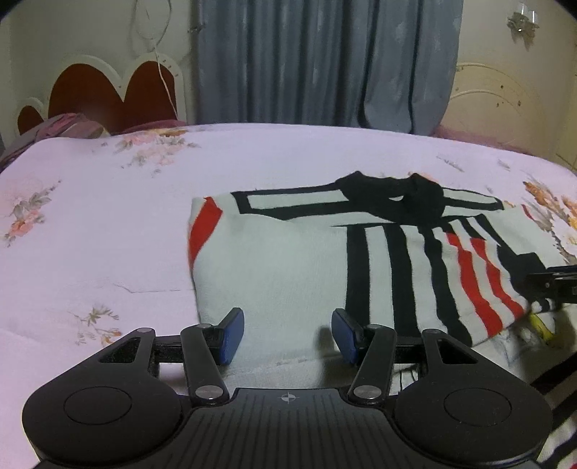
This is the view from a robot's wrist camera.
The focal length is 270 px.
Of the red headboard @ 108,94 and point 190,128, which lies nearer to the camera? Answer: point 190,128
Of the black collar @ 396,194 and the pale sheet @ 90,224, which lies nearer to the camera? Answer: the pale sheet
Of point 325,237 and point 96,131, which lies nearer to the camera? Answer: point 325,237
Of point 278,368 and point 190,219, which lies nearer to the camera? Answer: point 278,368
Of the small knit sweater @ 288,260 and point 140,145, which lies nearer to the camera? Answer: the small knit sweater @ 288,260
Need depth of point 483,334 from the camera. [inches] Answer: 6.4 in
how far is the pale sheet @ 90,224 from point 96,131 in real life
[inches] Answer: 49.5 in
